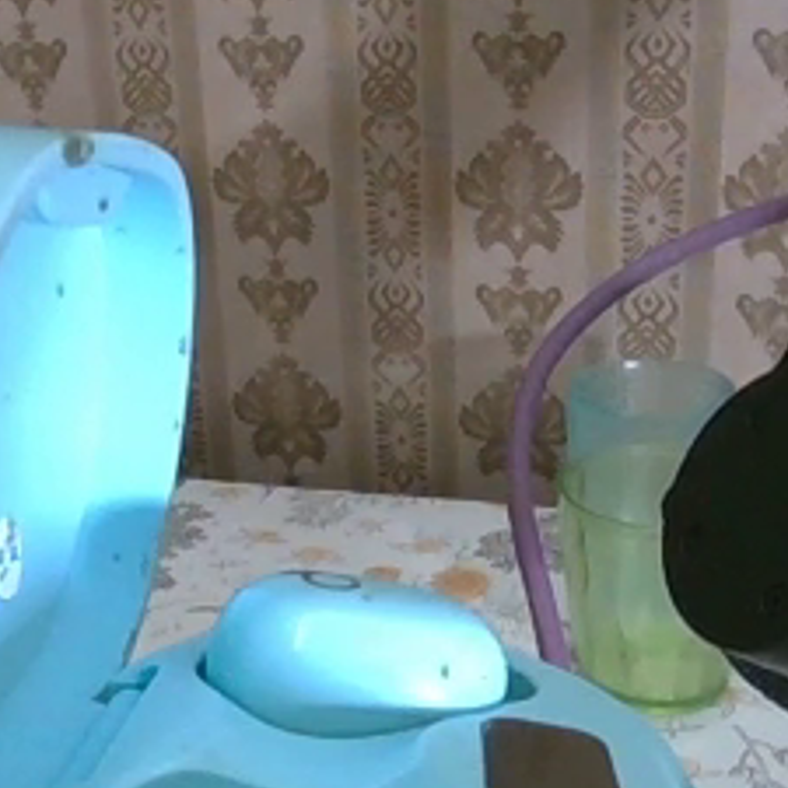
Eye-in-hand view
Suppose the robot picks up the lid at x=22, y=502, then the earbud at x=320, y=653. Which way does its hand move between the picks, right or left?
=> right
If the lid slid sideways at a constant speed, which way, left or right, would get it out of the photo later?
=> right
